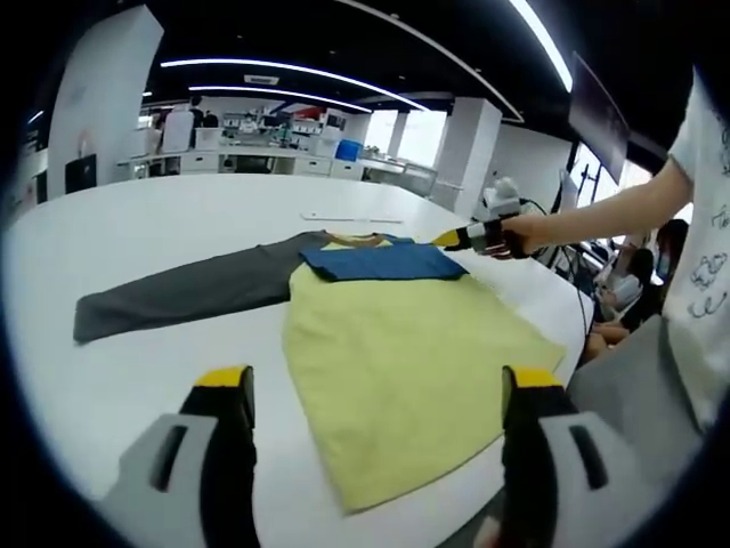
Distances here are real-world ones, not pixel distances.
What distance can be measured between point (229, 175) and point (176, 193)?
1.133 ft

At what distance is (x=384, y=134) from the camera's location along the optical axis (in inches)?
246.18

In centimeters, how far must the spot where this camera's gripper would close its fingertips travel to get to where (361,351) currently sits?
11.5

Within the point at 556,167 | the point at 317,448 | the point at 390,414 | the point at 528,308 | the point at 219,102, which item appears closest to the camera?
the point at 317,448

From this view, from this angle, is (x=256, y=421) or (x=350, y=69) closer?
(x=256, y=421)

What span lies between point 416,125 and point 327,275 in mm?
6950

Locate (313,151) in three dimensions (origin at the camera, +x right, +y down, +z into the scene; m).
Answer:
(-0.698, -1.307, 2.432)

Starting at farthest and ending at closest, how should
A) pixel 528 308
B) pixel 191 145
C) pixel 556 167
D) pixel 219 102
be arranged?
pixel 219 102
pixel 556 167
pixel 191 145
pixel 528 308

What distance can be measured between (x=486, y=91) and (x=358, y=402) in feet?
16.83

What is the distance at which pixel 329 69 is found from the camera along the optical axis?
3906mm

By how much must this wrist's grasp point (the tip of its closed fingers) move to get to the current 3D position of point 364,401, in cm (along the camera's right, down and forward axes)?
(-0.6, 6.3, 5.7)

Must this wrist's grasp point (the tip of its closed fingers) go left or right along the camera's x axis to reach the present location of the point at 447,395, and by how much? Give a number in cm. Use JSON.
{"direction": "right", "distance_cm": 7.3}

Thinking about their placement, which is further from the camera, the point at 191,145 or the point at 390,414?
the point at 191,145

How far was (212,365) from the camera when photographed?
166 millimetres

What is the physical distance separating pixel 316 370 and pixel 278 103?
7579 millimetres

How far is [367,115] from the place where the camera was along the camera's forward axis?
20.637 feet

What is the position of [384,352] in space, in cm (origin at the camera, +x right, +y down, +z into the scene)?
(1.0, 8.8, 23.9)

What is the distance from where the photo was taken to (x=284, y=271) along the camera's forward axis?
1.061 feet

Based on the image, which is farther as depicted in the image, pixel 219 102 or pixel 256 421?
pixel 219 102

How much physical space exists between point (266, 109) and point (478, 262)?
7.34 m

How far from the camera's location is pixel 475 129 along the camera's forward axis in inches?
148.91

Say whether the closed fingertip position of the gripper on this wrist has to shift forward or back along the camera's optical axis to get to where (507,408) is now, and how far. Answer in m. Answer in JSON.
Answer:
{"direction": "back", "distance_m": 0.045}

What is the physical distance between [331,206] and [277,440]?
63.4 cm

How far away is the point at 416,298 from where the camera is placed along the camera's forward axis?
1.127 ft

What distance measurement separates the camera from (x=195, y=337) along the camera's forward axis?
18.4 centimetres

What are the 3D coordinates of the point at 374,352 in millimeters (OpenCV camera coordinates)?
(0, 87, 236)

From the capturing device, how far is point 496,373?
237 millimetres
